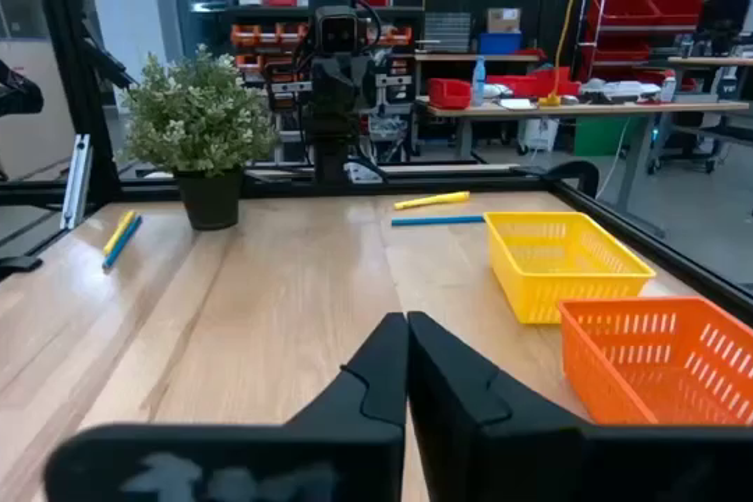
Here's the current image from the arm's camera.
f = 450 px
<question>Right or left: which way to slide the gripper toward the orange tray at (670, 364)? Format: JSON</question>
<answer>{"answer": "right"}</answer>
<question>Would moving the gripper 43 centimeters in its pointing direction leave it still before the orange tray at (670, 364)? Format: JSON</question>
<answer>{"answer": false}</answer>
